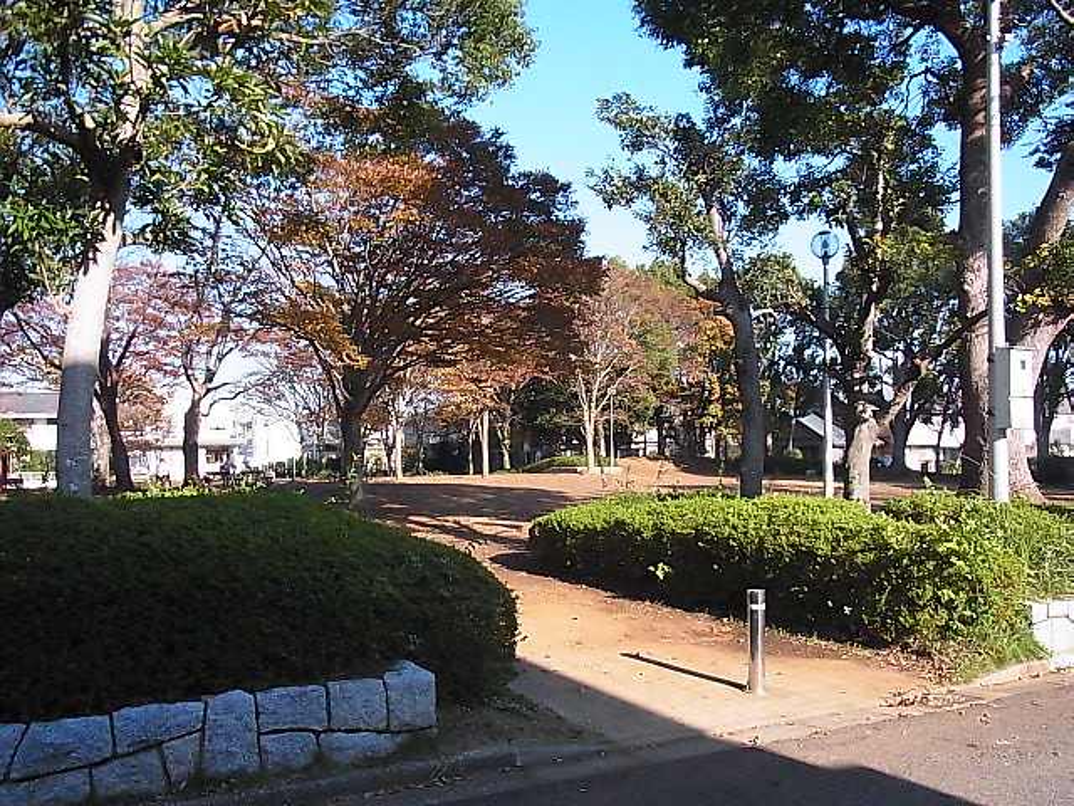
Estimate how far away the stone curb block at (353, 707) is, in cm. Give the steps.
Edge pixels: (329, 704), (386, 704)
Actual size ~ 31.8 cm
Size in pixels = 386 - 329 = 57 px
Focal length ~ 920 px
Distance from the camera = focal length * actual size / size in pixels = 920 * 31.8 / 57 = 513.3 cm
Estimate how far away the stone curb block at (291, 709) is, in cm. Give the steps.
Edge pixels: (257, 712), (327, 707)
Actual size ~ 37.2 cm
Size in pixels = sqrt((327 - 257)**2 + (712 - 707)**2) = 70 px
Distance from the camera = focal length * actual size / size in pixels = 920 * 37.2 / 70 = 488.9 cm
